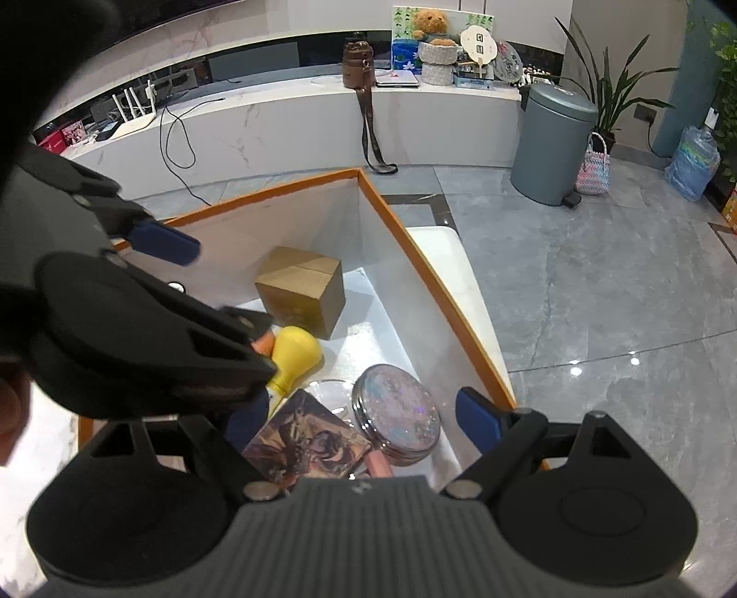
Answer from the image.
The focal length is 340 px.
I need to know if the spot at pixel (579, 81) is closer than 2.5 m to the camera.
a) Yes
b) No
a
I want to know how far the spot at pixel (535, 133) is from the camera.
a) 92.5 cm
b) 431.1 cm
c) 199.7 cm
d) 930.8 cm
a
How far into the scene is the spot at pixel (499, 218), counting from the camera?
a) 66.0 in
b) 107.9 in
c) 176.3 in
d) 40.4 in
d
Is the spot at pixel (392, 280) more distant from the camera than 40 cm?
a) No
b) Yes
a
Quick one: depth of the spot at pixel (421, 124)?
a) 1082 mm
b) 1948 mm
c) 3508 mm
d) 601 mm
a
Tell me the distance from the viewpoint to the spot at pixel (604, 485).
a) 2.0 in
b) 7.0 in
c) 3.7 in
a
